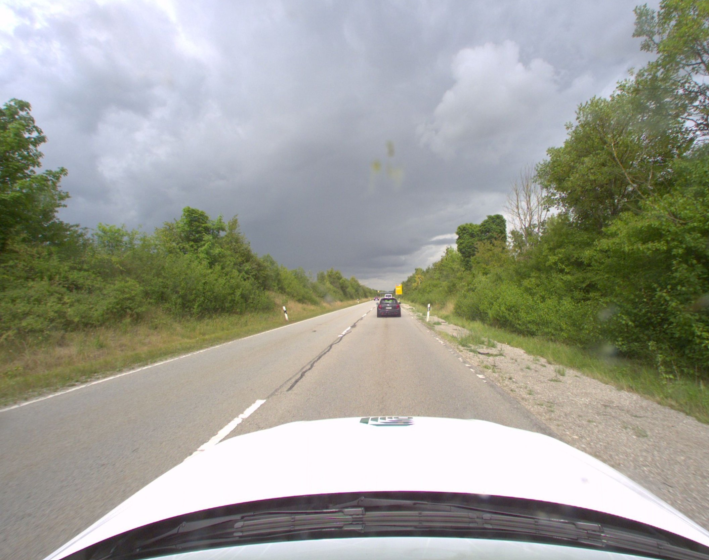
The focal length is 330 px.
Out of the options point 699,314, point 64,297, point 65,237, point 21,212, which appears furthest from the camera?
point 65,237

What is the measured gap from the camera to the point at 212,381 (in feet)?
20.3

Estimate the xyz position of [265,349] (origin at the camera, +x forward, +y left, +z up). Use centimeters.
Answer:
(988, 258, -206)

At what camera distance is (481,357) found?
303 inches

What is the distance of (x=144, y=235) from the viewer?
738 inches

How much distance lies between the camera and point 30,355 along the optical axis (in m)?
9.15

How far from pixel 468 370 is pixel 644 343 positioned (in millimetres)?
3879

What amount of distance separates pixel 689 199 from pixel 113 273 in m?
20.5

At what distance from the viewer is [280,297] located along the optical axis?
1403 inches

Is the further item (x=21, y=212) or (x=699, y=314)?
(x=21, y=212)

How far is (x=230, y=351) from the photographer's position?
31.8ft

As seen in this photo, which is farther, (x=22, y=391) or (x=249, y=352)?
(x=249, y=352)

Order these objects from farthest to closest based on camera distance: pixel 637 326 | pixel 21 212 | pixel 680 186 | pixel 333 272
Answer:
pixel 333 272
pixel 21 212
pixel 637 326
pixel 680 186

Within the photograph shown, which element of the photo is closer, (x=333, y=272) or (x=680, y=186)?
(x=680, y=186)

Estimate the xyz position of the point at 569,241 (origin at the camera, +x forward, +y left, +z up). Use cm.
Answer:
(1276, -886, 155)

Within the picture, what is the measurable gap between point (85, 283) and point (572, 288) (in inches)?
720

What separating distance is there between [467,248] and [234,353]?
113 ft

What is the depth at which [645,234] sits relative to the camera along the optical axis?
19.7ft

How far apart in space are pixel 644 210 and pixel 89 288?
17.2 meters

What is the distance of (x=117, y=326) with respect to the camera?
12892 millimetres

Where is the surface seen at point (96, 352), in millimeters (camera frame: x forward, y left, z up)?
(10560, 7778, -2217)

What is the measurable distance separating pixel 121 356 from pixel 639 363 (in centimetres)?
1269

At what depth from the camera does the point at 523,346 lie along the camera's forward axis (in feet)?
32.6
